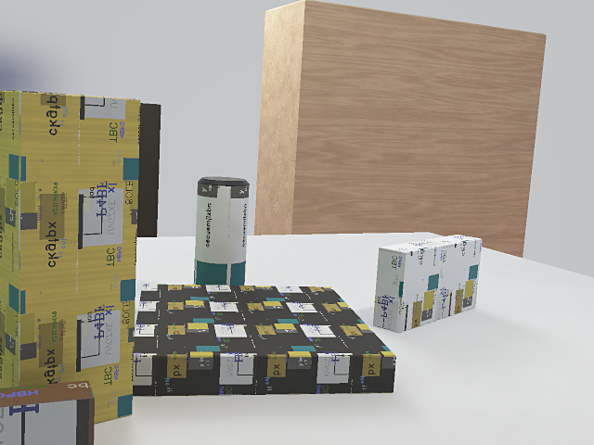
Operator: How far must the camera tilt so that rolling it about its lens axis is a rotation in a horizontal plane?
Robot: 82 deg
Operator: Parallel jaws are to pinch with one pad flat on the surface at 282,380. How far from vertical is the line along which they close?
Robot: 90 deg
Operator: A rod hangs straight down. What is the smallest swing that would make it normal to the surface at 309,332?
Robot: 0 deg
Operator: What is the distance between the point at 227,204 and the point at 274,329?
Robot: 176 mm
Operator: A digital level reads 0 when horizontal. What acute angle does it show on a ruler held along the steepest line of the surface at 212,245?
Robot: 90 deg
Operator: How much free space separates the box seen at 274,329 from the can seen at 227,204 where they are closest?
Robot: 4 mm
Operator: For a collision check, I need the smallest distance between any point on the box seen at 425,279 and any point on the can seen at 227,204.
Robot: 138 mm
